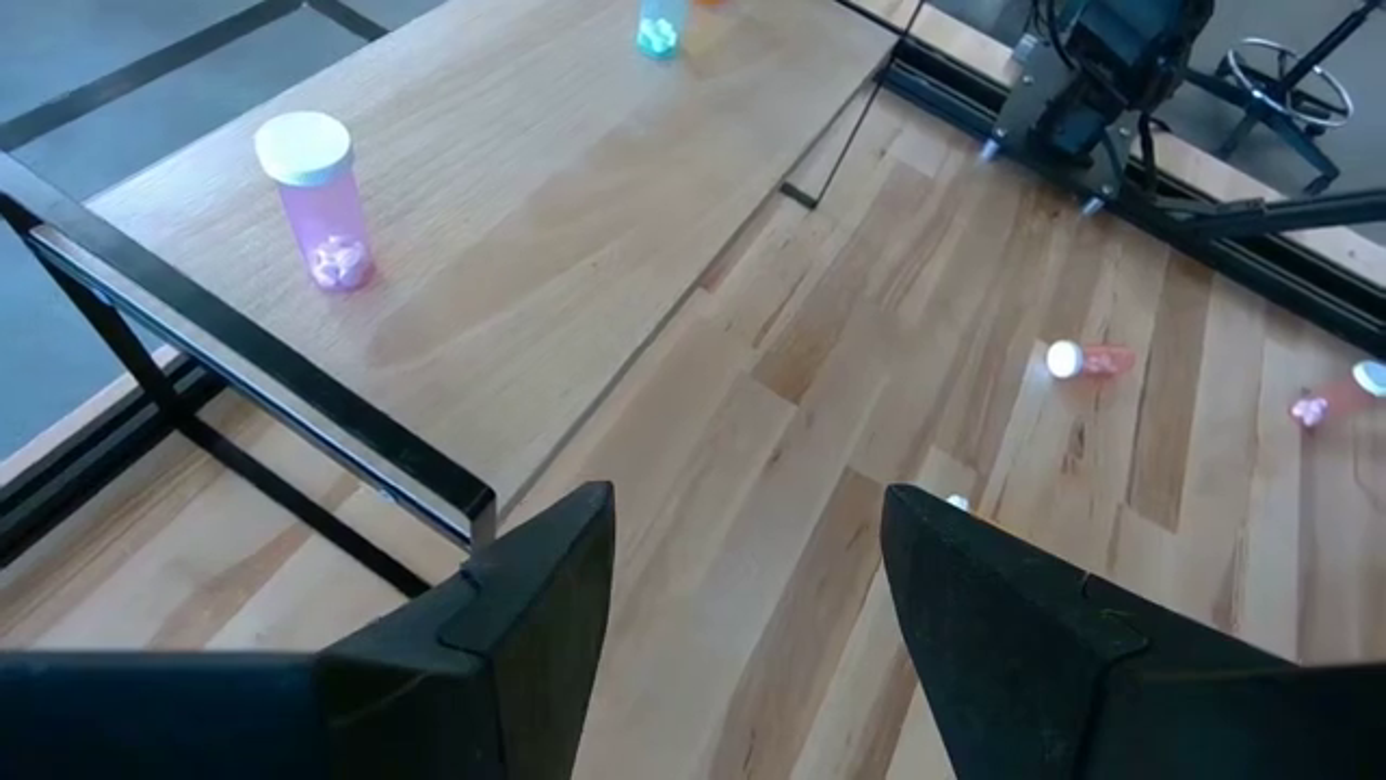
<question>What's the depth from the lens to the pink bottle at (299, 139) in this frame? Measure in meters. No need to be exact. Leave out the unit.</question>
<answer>0.21</answer>
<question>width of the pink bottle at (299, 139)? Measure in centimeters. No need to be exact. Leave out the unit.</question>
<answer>2</answer>
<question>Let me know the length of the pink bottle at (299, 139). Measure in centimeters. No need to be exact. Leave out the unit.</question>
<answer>6</answer>
